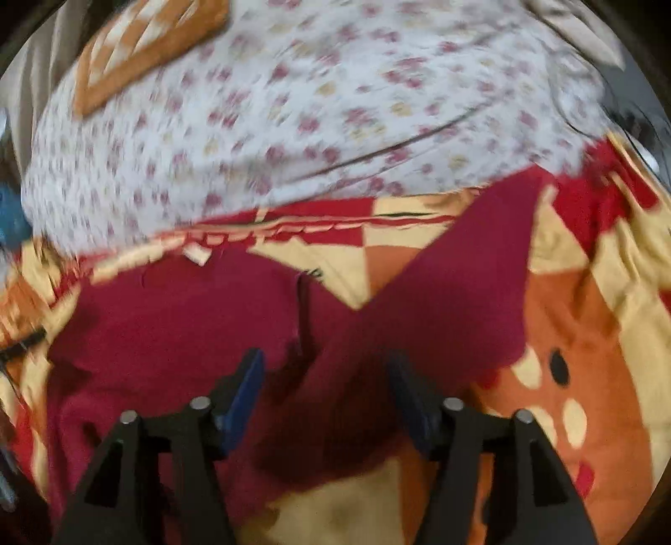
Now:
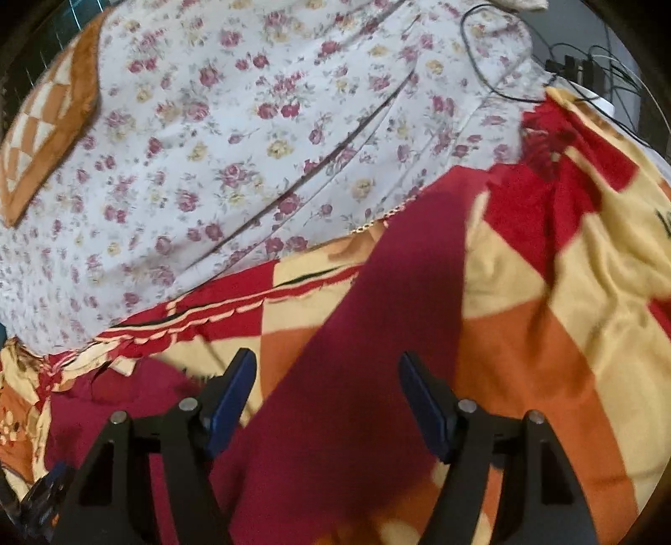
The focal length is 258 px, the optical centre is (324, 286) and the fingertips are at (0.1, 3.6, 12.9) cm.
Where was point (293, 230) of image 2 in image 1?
[396, 177]
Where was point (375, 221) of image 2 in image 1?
[463, 189]
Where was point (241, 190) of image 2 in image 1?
[363, 130]
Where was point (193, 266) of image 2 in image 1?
[294, 182]
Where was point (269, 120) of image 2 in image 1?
[394, 85]
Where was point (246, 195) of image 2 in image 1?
[367, 135]
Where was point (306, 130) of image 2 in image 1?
[425, 102]
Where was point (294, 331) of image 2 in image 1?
[395, 248]
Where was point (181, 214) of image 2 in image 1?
[299, 133]
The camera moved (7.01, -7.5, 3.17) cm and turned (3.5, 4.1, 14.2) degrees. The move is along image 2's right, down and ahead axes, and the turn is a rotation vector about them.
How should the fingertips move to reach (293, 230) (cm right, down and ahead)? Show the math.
In image 1: (396, 177)
Lens distortion: too large to triangulate
Depth ~ 28.2 cm
Right of the camera = (x - centre x) * depth / focal length = (293 - 324) * 28.2 / 258 = -3.4 cm
Down from the camera = (y - centre y) * depth / focal length = (230 - 286) * 28.2 / 258 = -6.1 cm
From the fingertips = (right, down, depth) - fingertips = (-3.4, -6.1, 28.2) - (0.1, 3.6, 12.9) = (-3.5, -9.7, 15.3) cm
Between the fingers? no
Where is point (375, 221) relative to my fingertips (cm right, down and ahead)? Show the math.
In image 1: (463, 189)
Lens distortion: too large to triangulate
Depth ~ 26.4 cm
Right of the camera ~ 5.4 cm
Down from the camera ~ -6.8 cm
From the fingertips = (right, down, depth) - fingertips = (5.4, -6.8, 26.4) - (0.1, 3.6, 12.9) = (5.3, -10.4, 13.5) cm
Between the fingers? no
